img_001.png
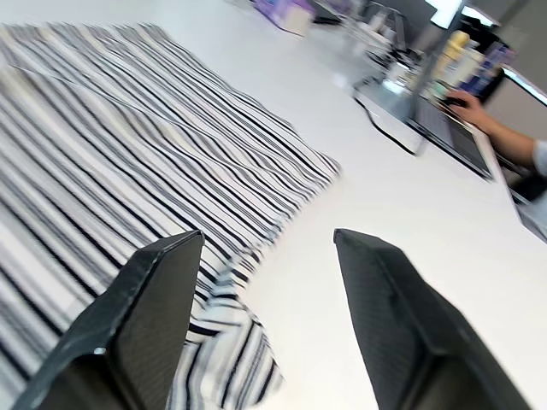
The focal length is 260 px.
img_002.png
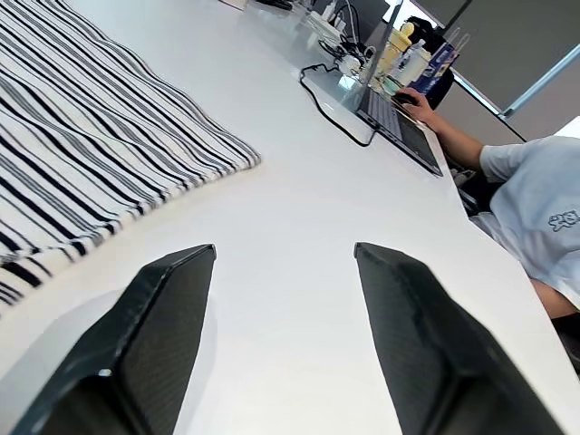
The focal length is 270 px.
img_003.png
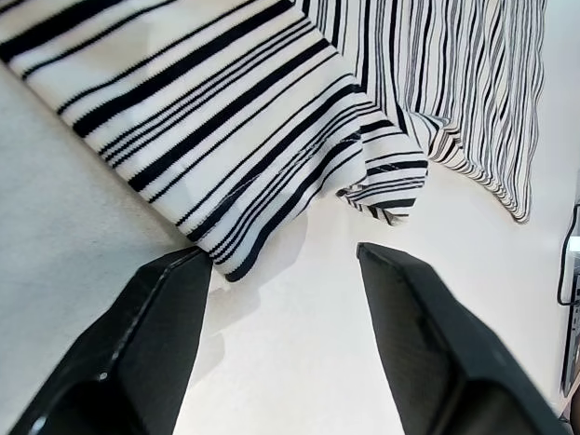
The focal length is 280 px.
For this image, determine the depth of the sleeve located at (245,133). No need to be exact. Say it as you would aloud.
Ten centimetres
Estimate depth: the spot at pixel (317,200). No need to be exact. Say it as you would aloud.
Thirteen centimetres
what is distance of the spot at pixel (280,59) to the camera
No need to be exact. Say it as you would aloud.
Eleven centimetres
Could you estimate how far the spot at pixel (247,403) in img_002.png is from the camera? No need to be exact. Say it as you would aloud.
Fourteen centimetres
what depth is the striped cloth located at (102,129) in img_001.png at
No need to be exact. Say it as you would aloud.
Twenty-one centimetres
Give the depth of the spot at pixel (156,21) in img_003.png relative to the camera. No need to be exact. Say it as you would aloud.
Eight centimetres
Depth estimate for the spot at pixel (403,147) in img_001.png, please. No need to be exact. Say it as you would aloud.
Forty-nine centimetres
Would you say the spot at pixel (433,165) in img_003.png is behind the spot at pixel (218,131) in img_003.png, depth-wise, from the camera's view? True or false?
True
